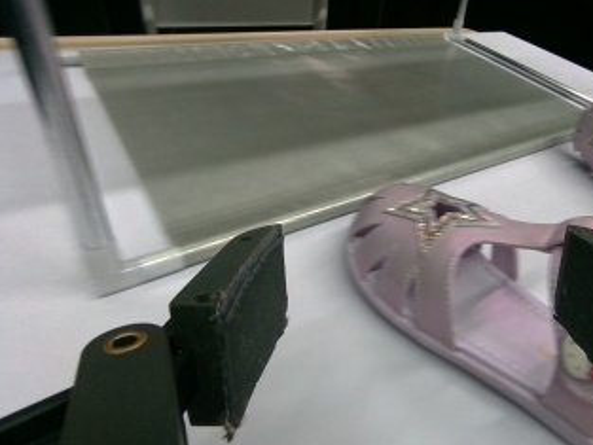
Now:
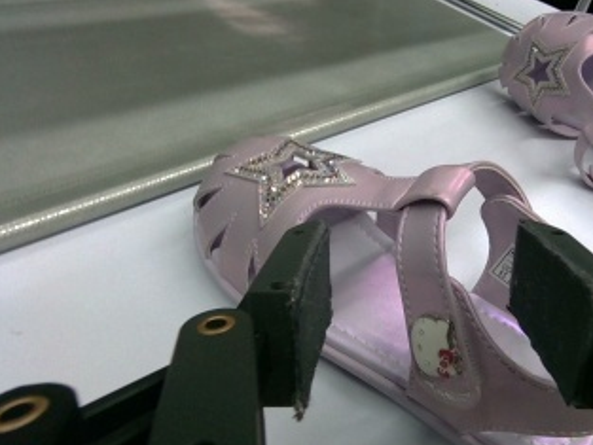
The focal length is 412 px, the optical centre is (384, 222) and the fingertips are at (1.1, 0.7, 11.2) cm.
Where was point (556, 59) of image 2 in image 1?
out of view
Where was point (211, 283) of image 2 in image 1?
[361, 300]
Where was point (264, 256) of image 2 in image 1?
[426, 279]
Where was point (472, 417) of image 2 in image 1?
out of view
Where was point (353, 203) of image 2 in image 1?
[503, 241]
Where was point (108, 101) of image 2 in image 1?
[253, 146]
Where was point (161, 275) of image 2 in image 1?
[319, 291]
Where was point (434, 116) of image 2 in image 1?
[518, 173]
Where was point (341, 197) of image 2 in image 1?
[493, 236]
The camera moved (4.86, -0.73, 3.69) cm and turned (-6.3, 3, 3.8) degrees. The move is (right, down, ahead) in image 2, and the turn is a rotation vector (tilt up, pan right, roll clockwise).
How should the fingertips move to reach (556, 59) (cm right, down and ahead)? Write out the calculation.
In image 1: out of view, so can't triangulate
Depth ≈ 25.0 cm
Right of the camera = (x - centre x) × depth / focal length = (556 - 384) × 25.0 / 412 = 10.4 cm
Down from the camera = (y - centre y) × depth / focal length = (59 - 222) × 25.0 / 412 = -9.9 cm
Offset = (right, down, depth) - fingertips = (10.4, -9.9, 25.0) - (1.1, 0.7, 11.2) = (9.3, -10.6, 13.8) cm
Would the fingertips close on that exact spot? no
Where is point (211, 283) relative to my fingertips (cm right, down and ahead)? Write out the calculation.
In image 1: (361, 300)
Lens distortion: small
With the camera's turn undone = (361, 300) rotated by (6.3, -3, -3.8) degrees = (343, 256)
Parallax in x = 343 - 211 = 132 px
Pixels from centre = 343 - 384 = -41 px
Depth = (focal length × move right - pixels from centre × move ahead) / parallax = (412 × 4.86 - (-41) × 3.69) / 132 = (2002.32 - (-151.29)) / 132 = 2153.61 / 132 = 16.3 cm
Right of the camera = (x - centre x) × depth / focal length = (211 - 384) × 16.3 / 412 = -6.8 cm
Down from the camera = (y - centre y) × depth / focal length = (283 - 222) × 16.3 / 412 = 2.4 cm
Offset = (right, down, depth) - fingertips = (-6.8, 2.4, 16.3) - (1.1, 0.7, 11.2) = (-7.9, 1.7, 5.1) cm
Would the fingertips close on that exact spot? no
